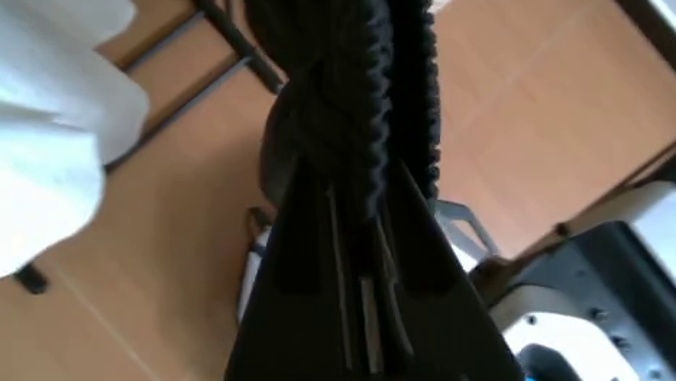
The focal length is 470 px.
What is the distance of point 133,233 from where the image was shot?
1.142 meters

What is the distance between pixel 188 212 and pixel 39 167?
0.811 meters

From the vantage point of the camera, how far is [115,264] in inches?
44.55

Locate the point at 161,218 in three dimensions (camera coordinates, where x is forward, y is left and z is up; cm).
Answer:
(115.6, 43.7, -6.7)

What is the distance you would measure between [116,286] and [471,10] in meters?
1.194

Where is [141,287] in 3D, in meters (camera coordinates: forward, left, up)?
(1.140, 0.481, -0.236)

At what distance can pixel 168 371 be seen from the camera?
1141 millimetres

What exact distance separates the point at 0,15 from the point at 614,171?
148.4 cm

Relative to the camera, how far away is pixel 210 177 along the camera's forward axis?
46.56 inches

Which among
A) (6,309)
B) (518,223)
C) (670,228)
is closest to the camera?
(670,228)

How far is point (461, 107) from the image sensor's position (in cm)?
131.8

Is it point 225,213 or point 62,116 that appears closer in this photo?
point 62,116

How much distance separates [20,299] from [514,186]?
4.244 ft

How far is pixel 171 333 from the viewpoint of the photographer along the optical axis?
1.147 m

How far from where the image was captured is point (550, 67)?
137.6 cm

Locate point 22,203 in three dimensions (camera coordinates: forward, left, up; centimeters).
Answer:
(35.3, 24.6, -1.0)

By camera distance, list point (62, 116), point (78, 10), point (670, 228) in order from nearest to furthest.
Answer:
1. point (670, 228)
2. point (62, 116)
3. point (78, 10)

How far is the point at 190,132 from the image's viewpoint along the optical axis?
1.178 m

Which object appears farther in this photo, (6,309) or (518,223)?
(518,223)

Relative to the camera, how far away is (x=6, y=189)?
32.7cm

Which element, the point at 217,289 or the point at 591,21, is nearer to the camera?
the point at 217,289

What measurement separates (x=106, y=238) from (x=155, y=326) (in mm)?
247

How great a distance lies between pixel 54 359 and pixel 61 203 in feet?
2.944
